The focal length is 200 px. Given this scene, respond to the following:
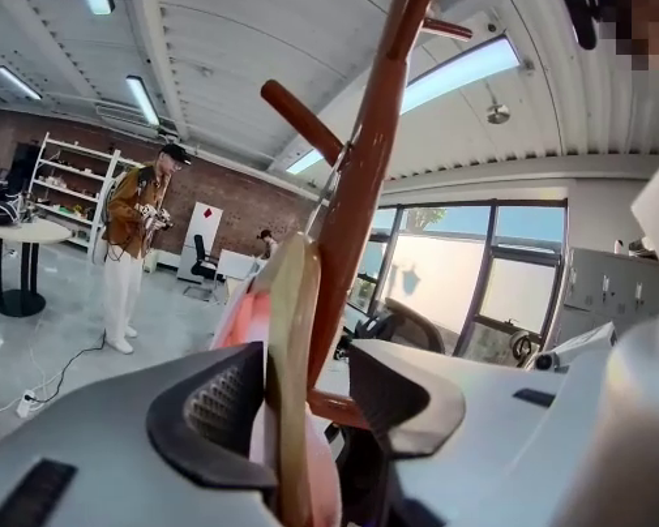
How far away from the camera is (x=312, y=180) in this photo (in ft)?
15.133

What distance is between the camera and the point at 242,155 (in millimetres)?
3843

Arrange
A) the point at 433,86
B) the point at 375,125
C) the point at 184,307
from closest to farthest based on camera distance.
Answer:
the point at 375,125, the point at 433,86, the point at 184,307

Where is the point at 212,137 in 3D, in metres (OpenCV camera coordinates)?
(-2.341, -2.542, 3.138)

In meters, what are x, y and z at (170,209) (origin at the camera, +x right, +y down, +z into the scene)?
(-3.287, -1.094, 3.270)

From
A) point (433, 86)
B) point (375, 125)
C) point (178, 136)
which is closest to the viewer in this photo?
point (375, 125)

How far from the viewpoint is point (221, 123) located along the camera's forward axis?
2.708m

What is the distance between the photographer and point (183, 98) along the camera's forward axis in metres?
1.989

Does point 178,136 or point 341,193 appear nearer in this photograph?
point 341,193

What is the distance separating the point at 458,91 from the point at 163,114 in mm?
4429

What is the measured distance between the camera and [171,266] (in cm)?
340.6

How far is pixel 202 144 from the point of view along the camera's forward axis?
3.346 metres

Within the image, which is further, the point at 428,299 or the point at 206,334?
the point at 428,299

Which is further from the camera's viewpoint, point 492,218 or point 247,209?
point 247,209

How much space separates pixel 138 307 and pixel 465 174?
459.4cm

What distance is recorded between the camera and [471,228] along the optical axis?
256.9 cm

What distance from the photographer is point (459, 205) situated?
275.8cm

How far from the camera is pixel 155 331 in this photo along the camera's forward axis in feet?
5.169

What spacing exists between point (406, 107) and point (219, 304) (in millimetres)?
3527

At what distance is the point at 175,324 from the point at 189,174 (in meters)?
3.251

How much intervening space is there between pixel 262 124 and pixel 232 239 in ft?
8.289

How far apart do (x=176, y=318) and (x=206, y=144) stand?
3.670 metres

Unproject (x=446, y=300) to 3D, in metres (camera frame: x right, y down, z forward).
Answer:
(1.708, 0.553, 2.690)
